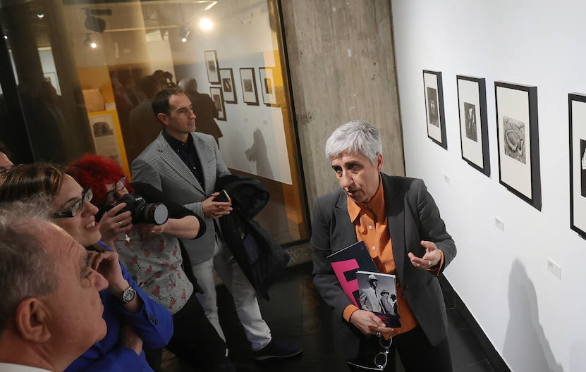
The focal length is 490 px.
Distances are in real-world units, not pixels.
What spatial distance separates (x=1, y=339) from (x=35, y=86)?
4.00 meters

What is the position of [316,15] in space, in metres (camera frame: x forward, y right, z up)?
(4.59, 0.23, 1.59)

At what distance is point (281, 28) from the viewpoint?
4.94 metres

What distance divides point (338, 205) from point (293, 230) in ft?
10.6

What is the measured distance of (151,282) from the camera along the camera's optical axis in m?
2.52

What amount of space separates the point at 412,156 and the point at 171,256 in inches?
115

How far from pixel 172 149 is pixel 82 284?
83.3 inches

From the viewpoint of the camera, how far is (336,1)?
461 centimetres

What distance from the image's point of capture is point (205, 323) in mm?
2579

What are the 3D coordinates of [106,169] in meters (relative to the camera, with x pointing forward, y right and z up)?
(2.47, -0.87, 0.08)

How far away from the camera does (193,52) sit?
494 cm

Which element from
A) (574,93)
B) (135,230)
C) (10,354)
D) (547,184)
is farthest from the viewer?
(135,230)

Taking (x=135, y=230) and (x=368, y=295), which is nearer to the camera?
(x=368, y=295)

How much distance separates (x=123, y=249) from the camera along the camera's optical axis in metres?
2.55

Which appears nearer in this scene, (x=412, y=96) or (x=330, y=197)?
(x=330, y=197)

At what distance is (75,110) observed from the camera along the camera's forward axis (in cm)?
474

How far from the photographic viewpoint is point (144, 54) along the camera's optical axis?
4829 millimetres

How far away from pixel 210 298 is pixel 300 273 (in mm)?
1811

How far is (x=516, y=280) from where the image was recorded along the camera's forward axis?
267 cm

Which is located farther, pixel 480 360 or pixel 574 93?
pixel 480 360

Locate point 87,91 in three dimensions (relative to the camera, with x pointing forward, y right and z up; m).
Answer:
(4.75, -1.85, 0.87)

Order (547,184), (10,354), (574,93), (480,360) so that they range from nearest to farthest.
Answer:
(10,354)
(574,93)
(547,184)
(480,360)

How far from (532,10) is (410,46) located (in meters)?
2.25
